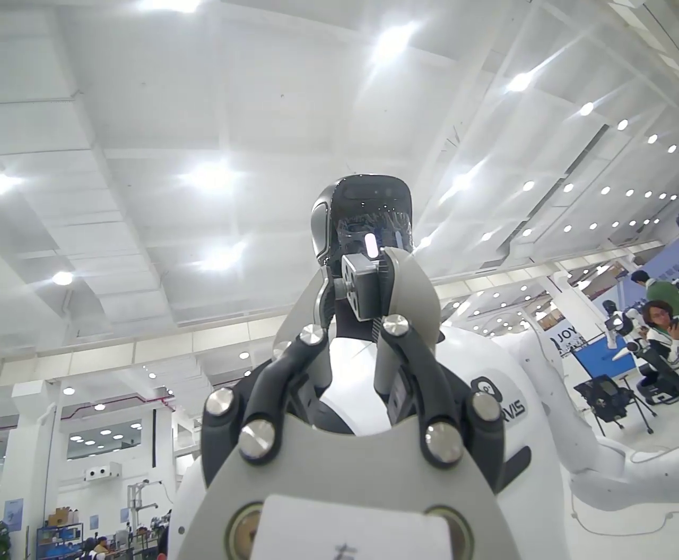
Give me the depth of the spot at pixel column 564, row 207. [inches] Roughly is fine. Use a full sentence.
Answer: The camera sees the spot at pixel column 564, row 207 at a depth of 201 in.
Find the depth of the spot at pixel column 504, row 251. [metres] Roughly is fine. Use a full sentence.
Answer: The spot at pixel column 504, row 251 appears at a camera distance of 5.83 m.
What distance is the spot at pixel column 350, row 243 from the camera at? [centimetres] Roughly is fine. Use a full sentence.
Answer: From the lens, the spot at pixel column 350, row 243 is about 37 cm away.
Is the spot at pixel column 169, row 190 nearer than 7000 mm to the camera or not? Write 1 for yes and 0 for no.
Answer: 1
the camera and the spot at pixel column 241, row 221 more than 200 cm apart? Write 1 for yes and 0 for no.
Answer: 1
